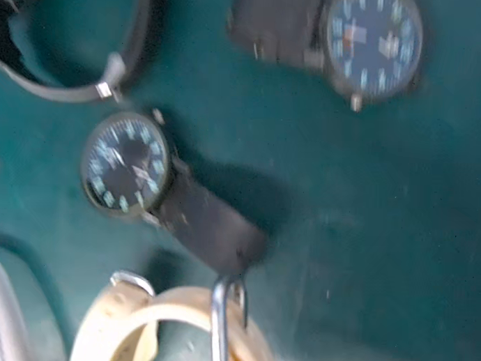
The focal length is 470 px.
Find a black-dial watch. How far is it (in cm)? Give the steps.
Pixel: (347, 33)
Edge pixels: (231, 39), (422, 45)
Span in pixels = √((422 − 231)² + (45 − 39)²) = 191 px
Physical span ≈ 7.2 cm
Depth = focal length × physical span / span in pixels = 470 × 7.2 / 191 = 17.7 cm
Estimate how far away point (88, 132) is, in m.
0.20
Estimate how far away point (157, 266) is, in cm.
19.6
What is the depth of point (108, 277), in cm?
19.8
